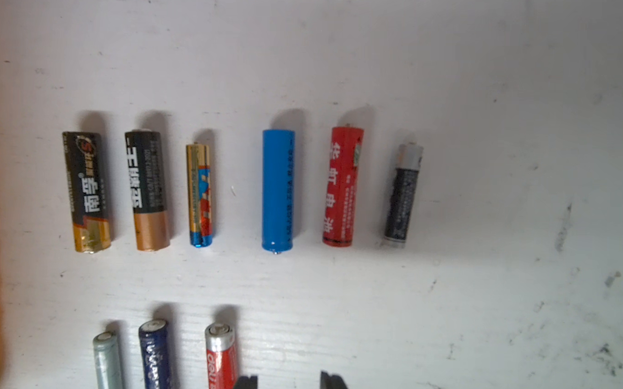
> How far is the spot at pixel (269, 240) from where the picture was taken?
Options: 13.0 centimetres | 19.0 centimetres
13.0 centimetres
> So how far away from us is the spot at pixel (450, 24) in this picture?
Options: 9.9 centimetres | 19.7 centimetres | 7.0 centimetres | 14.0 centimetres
14.0 centimetres
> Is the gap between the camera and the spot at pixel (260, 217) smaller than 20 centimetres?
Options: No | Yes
Yes
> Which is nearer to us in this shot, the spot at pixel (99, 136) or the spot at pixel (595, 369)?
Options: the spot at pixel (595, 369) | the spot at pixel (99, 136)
the spot at pixel (99, 136)
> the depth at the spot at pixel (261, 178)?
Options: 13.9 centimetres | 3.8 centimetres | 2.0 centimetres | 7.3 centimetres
13.9 centimetres
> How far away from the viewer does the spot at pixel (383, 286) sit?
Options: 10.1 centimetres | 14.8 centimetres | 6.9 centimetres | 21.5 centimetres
14.8 centimetres
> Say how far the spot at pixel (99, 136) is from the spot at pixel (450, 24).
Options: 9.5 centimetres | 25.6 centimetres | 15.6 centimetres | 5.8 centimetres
15.6 centimetres
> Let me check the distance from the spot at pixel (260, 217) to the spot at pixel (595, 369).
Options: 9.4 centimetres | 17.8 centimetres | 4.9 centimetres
17.8 centimetres
